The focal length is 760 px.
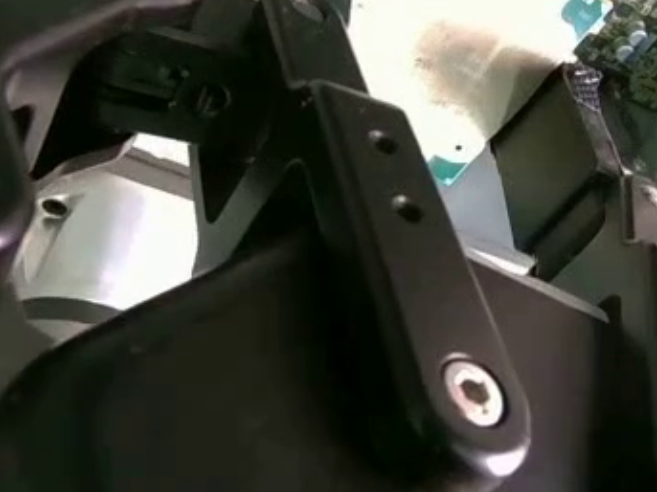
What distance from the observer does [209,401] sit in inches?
2.60

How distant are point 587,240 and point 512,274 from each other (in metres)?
0.04

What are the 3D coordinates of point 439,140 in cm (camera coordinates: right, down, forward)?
(2.4, -2.3, 16.4)

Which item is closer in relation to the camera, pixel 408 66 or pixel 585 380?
pixel 585 380

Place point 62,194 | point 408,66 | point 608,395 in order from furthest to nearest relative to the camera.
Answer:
point 62,194 → point 408,66 → point 608,395

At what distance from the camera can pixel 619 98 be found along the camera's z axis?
13.42 inches

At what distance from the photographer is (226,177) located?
0.12m

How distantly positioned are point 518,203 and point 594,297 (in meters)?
0.04

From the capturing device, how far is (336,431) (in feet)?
0.23

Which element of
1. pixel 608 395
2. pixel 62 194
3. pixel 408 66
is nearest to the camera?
pixel 608 395

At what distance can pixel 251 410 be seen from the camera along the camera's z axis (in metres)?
0.07

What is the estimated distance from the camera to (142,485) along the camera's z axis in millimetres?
59

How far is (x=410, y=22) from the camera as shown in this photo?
5.71 inches

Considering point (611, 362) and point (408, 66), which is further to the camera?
point (408, 66)

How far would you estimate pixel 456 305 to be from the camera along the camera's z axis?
7.5 centimetres

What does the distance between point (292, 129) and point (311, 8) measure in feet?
0.10

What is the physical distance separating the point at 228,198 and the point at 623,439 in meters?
0.06

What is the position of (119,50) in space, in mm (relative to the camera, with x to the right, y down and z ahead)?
(-28, -27, 104)

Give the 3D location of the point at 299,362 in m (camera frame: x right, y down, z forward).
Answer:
(-0.003, 0.011, 0.073)

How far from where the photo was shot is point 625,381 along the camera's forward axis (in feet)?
0.30

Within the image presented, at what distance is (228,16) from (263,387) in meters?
0.07

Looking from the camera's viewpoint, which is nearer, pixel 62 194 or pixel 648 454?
pixel 648 454

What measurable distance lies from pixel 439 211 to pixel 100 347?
0.04 meters
